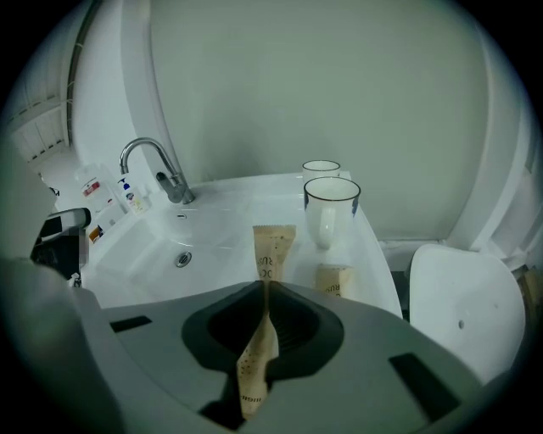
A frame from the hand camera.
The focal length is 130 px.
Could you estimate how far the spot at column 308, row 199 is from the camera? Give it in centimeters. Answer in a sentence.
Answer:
The spot at column 308, row 199 lies at roughly 16.4cm from the camera.
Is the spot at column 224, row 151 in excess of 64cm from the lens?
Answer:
nope
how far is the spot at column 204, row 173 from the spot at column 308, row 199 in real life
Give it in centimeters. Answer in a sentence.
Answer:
The straight-line distance between the spot at column 308, row 199 and the spot at column 204, row 173 is 57.6cm.
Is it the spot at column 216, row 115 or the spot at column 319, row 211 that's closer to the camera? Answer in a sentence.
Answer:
Between the spot at column 216, row 115 and the spot at column 319, row 211, the lens is nearest to the spot at column 319, row 211.
